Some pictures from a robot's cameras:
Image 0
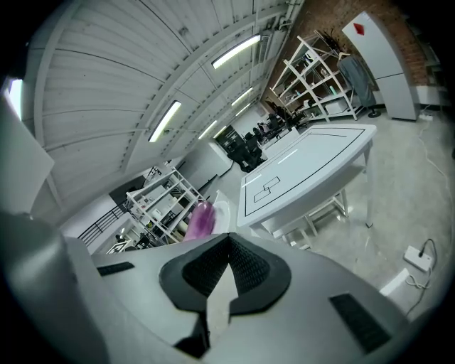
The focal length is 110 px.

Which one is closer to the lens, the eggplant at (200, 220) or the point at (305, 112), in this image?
eggplant at (200, 220)
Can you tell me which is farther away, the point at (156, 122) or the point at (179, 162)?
point at (179, 162)
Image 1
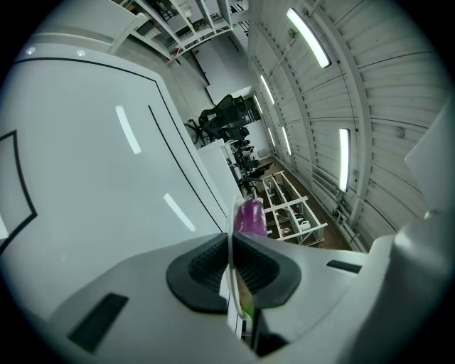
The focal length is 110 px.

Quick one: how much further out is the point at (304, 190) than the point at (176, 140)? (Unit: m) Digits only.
3.10
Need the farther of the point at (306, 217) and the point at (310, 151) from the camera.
point at (310, 151)
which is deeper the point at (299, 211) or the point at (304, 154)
point at (304, 154)
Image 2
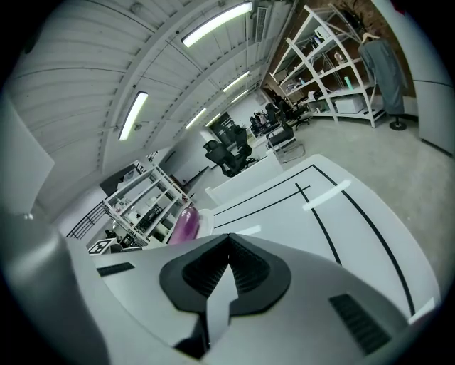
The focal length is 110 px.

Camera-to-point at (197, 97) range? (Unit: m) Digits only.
3.21
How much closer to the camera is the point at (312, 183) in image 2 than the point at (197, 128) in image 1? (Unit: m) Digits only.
1.80
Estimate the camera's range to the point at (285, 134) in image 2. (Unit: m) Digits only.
1.54
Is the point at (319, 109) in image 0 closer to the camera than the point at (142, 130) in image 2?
yes
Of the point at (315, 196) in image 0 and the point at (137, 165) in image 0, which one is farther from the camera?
point at (137, 165) in image 0
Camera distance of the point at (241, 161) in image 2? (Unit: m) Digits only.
2.05
